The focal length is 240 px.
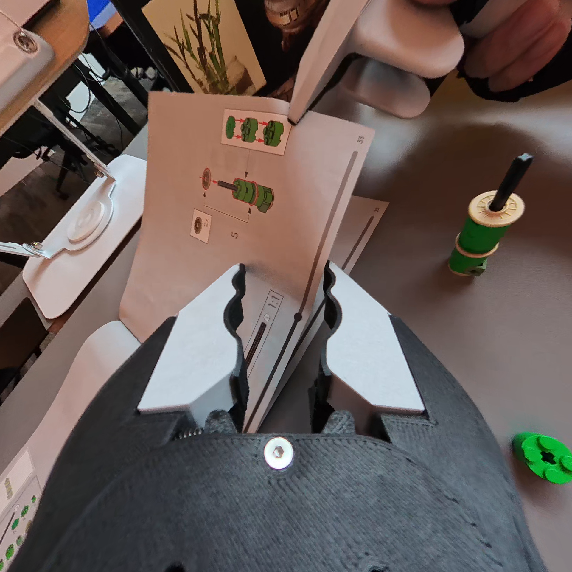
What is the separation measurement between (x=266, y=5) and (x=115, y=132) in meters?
2.99

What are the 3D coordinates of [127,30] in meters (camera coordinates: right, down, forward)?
(-0.742, -1.199, 1.127)

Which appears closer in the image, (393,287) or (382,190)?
(393,287)

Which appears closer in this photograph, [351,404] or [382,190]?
[351,404]

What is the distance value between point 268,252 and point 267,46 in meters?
0.20

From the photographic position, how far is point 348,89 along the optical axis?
130 mm

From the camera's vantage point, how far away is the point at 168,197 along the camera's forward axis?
0.18 meters

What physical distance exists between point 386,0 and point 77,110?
372.1 cm

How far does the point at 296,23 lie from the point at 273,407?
0.32 m

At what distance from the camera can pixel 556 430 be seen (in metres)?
0.10

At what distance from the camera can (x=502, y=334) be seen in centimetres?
12.3

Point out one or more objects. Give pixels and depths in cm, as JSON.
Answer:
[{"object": "green stacked stem", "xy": [478, 235], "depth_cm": 10.7}, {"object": "table", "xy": [433, 340], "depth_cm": 13.3}, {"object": "instruction booklet", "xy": [247, 198], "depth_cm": 14.5}]

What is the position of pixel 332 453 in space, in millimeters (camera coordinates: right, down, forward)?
(10, 35, 50)

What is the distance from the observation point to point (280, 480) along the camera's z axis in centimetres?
4.6

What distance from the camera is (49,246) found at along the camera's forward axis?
0.33 metres

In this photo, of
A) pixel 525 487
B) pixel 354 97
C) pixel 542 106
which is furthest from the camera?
pixel 542 106

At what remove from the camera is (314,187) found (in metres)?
0.12

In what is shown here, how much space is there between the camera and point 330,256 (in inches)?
6.96
